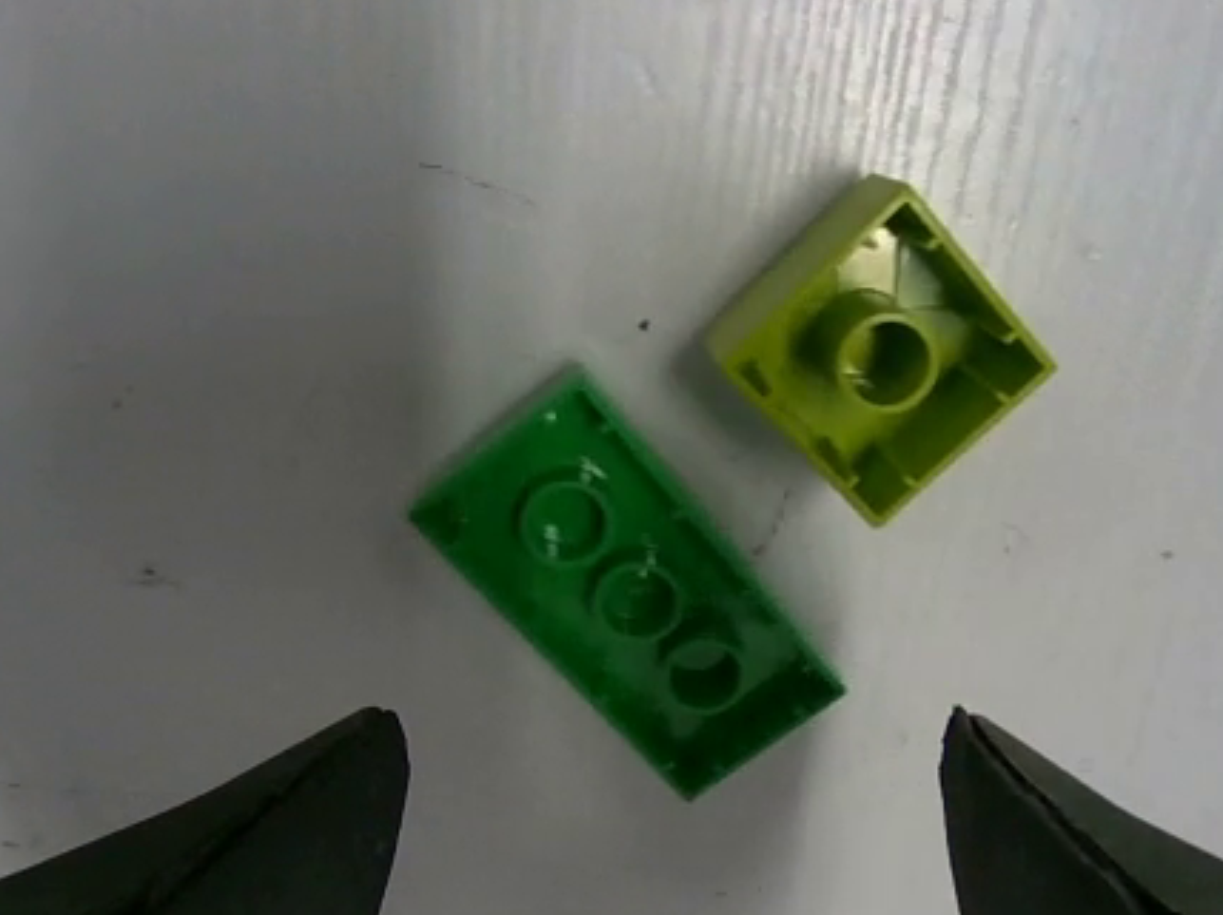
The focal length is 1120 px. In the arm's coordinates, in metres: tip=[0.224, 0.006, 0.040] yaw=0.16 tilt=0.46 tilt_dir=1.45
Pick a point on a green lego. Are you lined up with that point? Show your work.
Green lego: pixel (560, 511)
Spot straight below the gripper: (656, 663)
Offset right in the picture ≈ -0.013 m
Offset up in the picture ≈ 0.023 m
Picture right, in the arm's axes = (cos(yaw), sin(yaw)) = (cos(0.16), sin(0.16)) = (0.987, 0.159)
Picture up, in the arm's axes = (-sin(yaw), cos(yaw)) = (-0.159, 0.987)
Move = offset right × picture right + offset up × picture up = -0.013 × (0.987, 0.159) + 0.023 × (-0.159, 0.987) = (-0.016, 0.021) m
Goal = tip + move = (0.224, 0.006) + (-0.016, 0.021) = (0.208, 0.027) m
Distance to move = √((-0.016)² + 0.021²) = 0.026 m
Lined up (within 0.02 m)? 0.026 ≥ 0.02, so no
